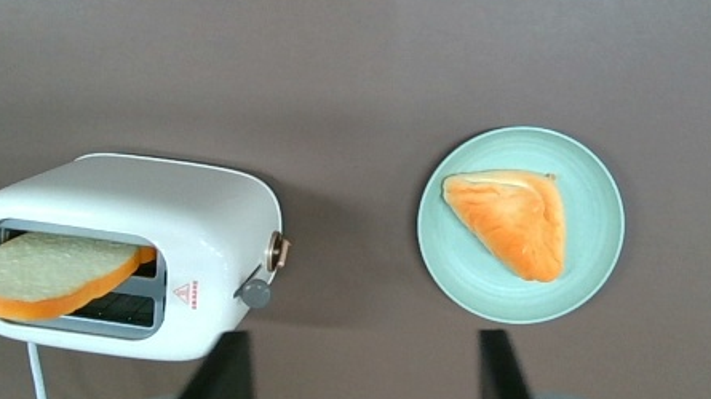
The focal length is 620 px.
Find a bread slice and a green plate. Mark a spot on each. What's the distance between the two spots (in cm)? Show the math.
Bread slice: pixel (37, 276), depth ≈ 43.4 cm
Green plate: pixel (467, 272), depth ≈ 61.8 cm
Difference across the image ≈ 32.5 cm
Depth difference = 61.8 - 43.4 = 18.4 cm
Total distance = sqrt(difference across the image^2 + depth difference^2) = sqrt(32.5^2 + 18.4^2) = 37.3 cm
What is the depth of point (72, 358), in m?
0.664
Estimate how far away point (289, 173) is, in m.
0.621
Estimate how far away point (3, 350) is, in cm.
66.6
